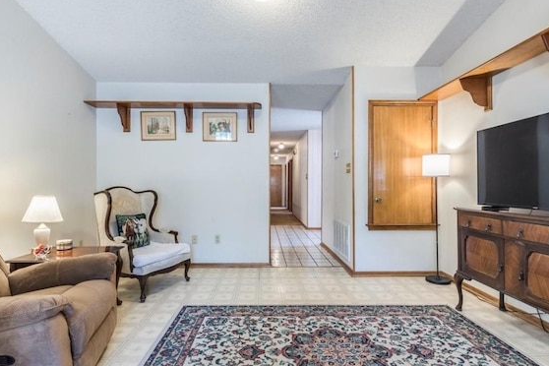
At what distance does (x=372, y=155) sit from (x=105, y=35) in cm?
307

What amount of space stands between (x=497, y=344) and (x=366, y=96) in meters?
2.60

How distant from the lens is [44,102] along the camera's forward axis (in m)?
2.74

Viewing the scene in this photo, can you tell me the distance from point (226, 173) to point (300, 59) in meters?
1.64

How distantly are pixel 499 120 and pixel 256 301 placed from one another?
8.77 ft

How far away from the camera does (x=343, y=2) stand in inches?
99.6

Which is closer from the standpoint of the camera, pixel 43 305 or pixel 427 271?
pixel 43 305

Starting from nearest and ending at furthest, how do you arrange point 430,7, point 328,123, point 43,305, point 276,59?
point 43,305 → point 430,7 → point 276,59 → point 328,123

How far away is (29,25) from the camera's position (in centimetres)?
252

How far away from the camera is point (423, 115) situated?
11.5 ft

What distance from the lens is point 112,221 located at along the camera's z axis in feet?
10.2

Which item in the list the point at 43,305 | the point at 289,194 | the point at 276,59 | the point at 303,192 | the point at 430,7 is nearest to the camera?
the point at 43,305

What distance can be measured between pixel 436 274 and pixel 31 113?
445 cm

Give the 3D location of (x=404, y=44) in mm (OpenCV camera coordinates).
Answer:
(1352, -1439, 3143)

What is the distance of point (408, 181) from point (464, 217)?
1.01 m

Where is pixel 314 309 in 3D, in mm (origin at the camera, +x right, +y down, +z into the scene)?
(337, 1078, 2554)

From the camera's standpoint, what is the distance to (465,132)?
122 inches

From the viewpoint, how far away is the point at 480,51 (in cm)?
290

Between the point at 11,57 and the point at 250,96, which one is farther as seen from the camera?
the point at 250,96

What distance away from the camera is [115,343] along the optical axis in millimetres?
1965

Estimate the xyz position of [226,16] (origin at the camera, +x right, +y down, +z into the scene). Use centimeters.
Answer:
(-43, -148, 263)

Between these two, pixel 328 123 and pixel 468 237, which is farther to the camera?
pixel 328 123

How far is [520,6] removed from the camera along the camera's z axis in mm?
2437
